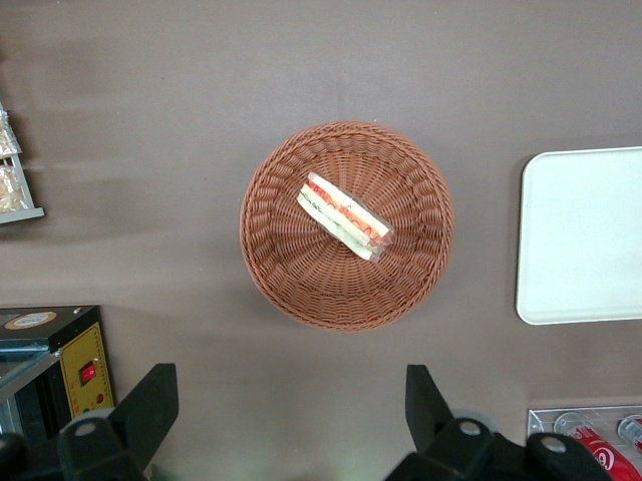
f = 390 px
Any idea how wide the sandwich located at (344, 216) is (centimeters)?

5.1

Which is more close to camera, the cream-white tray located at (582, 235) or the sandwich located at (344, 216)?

sandwich

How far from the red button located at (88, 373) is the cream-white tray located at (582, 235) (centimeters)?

77.8

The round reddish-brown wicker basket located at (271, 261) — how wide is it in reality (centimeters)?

29.2

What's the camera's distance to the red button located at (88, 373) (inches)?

23.2

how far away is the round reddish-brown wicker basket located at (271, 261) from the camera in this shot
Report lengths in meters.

0.576

